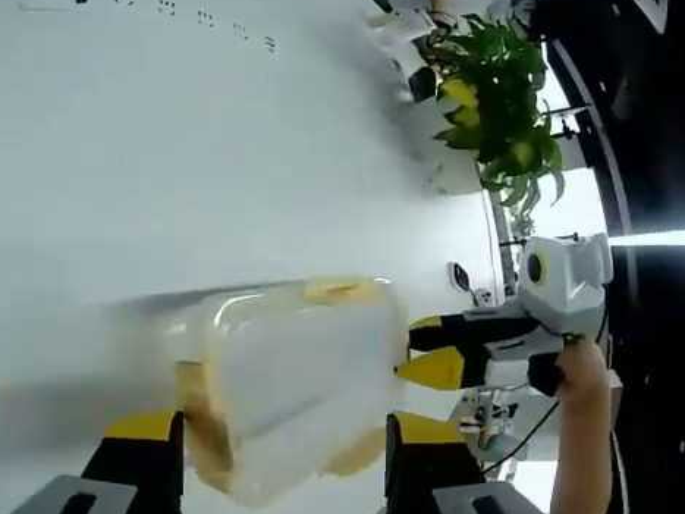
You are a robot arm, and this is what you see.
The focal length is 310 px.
camera depth of the spot at <462, 90>:
16.0 inches
distance from camera to the spot at <399, 488>:
2.7 inches
the spot at <320, 232> camera distance:
11.4 inches
the spot at <392, 87> camera range:
22.0 inches
spatial distance the spot at <392, 87> to the spot at <122, 338>:
24.3 inches
